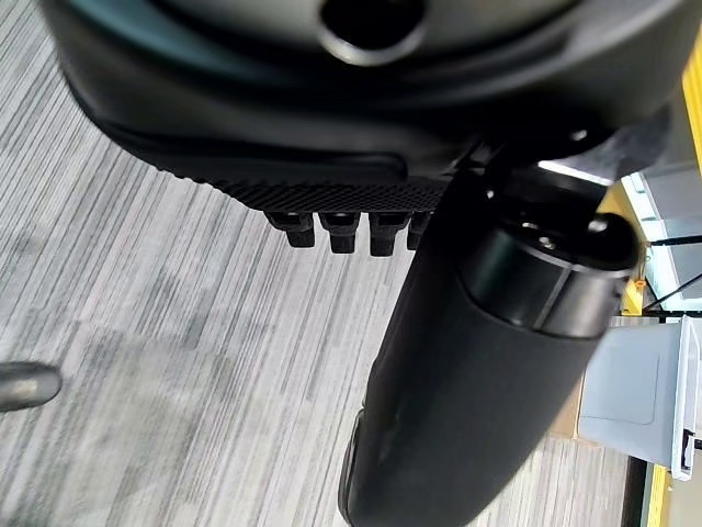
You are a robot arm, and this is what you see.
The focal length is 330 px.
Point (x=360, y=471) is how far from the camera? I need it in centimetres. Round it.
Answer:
9 cm
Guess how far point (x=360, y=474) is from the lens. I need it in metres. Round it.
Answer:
0.09 m
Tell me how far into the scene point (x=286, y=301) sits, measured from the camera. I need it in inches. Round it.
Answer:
28 in
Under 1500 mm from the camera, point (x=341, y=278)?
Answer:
yes
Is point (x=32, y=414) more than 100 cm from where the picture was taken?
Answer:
no
